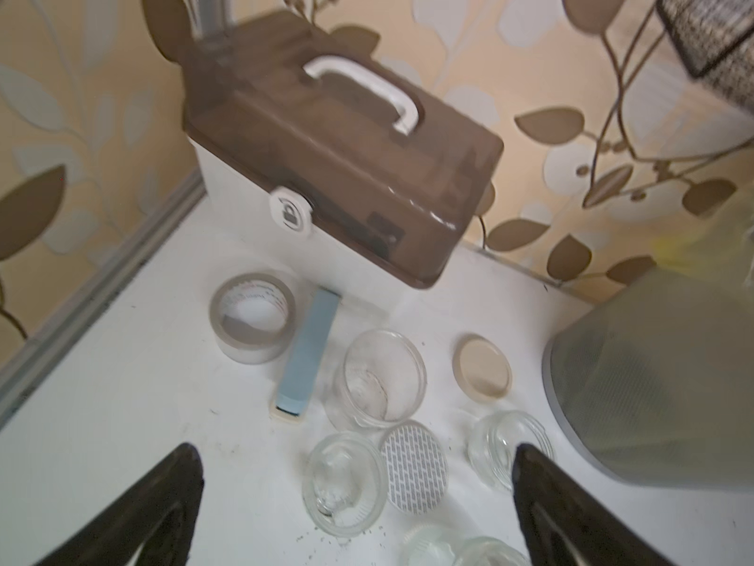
Operator: lateral offset of the silver-white dotted lid at pixel (410, 446) from the gripper fingers?
Robot: The arm's lateral step to align the jaws with the silver-white dotted lid at pixel (410, 446) is 63 millimetres to the right.
Operator: How far forward must the end effector still travel before its fingertips draw level with the tape roll?
Robot: Measured along the approach axis, the fingertips are short of the tape roll by 296 millimetres.
Operator: In this wrist-cam shot, is the tape roll on the left or the right side of the fingers?
Robot: To center on the tape roll, the arm must translate left.
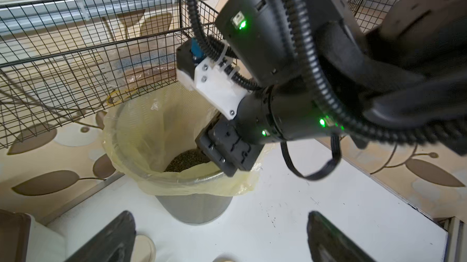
Operator: lateral offset of the beige lid at pixel (142, 260) from the gripper fingers?
Robot: The arm's lateral step to align the jaws with the beige lid at pixel (142, 260) is 176 millimetres to the left.
Operator: How far forward must the end effector still travel before its fingertips draw level with the beige lid at pixel (142, 260)?
Robot: Measured along the approach axis, the fingertips are short of the beige lid at pixel (142, 260) by 156 millimetres.
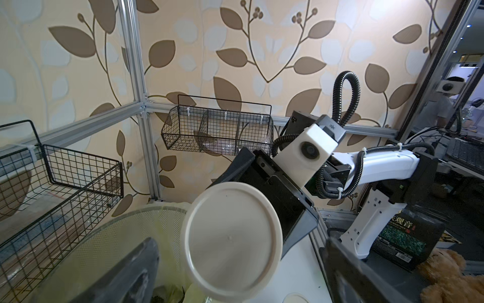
Operator: lateral offset of the beige lid from the gripper fingers?
Robot: The arm's lateral step to align the jaws with the beige lid is 8 millimetres to the left.
Operator: How far forward must the end effector still travel before its fingertips draw level with the beige lid?
Robot: Measured along the approach axis, the fingertips are short of the beige lid by 31 millimetres.
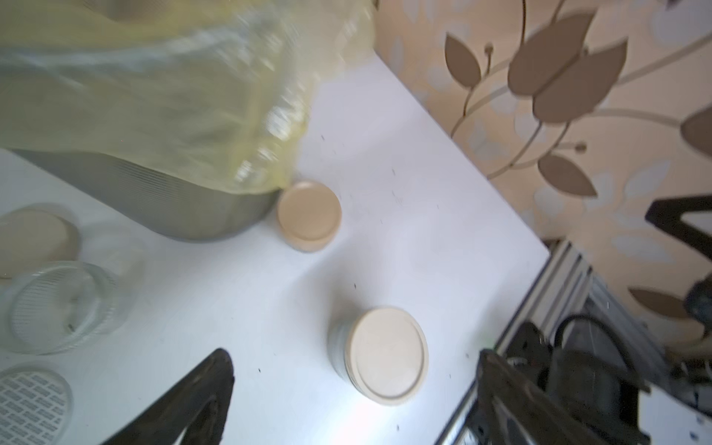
Operator: lateral offset of the beige lid at pixel (307, 206) from the gripper fingers?
Robot: The arm's lateral step to align the jaws with the beige lid at pixel (307, 206) is 59 millimetres to the left.
Operator: How far forward must the end effector still travel before its fingertips draw level with the beige lid at pixel (307, 206)?
Robot: Measured along the approach axis, the fingertips are short of the beige lid at pixel (307, 206) by 223 millimetres.
